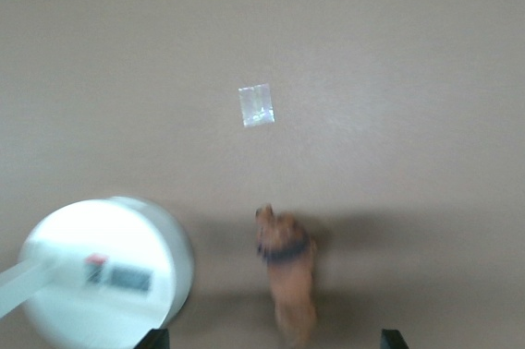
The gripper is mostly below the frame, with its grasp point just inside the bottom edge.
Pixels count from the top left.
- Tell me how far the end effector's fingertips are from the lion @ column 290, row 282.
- 7.2 cm
